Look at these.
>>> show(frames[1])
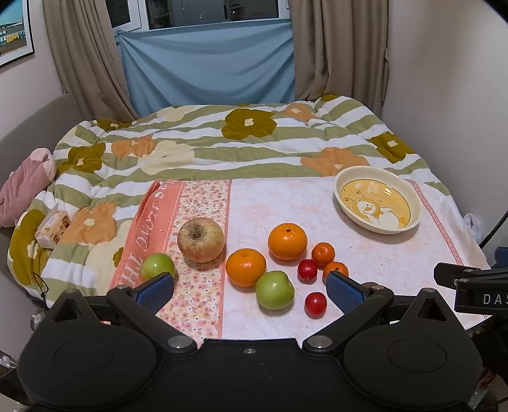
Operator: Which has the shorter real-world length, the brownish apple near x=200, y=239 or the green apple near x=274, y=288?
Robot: green apple
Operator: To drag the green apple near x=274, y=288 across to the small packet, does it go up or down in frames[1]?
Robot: up
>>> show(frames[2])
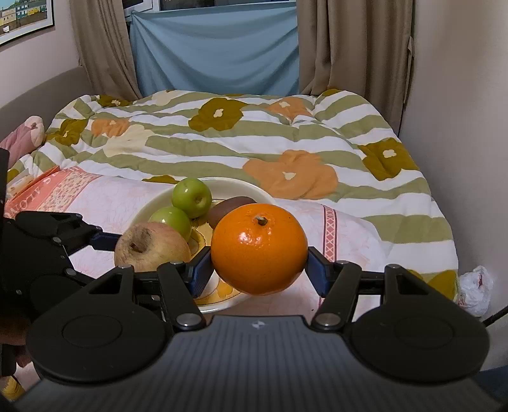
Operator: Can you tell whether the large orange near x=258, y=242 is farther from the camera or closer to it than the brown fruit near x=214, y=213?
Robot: closer
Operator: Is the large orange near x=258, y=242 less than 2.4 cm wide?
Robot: no
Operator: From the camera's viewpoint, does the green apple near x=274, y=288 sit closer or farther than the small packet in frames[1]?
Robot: closer
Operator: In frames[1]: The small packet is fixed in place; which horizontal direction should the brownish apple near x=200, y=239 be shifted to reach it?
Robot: left
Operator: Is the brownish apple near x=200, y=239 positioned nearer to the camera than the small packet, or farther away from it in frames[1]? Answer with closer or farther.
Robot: closer
